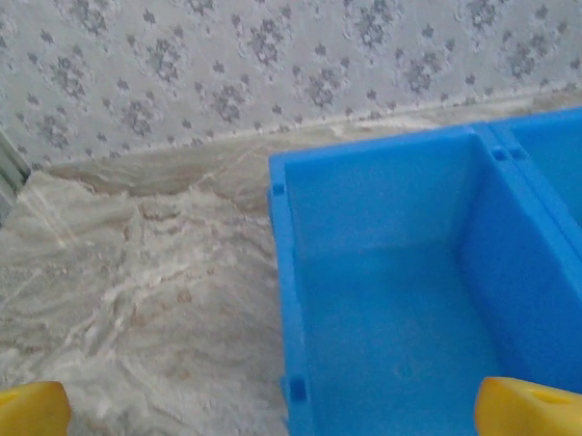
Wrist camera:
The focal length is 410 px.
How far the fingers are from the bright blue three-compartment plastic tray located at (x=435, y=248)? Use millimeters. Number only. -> 297
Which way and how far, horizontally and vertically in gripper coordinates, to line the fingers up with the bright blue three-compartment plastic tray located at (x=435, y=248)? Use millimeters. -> 144 right and 78 down
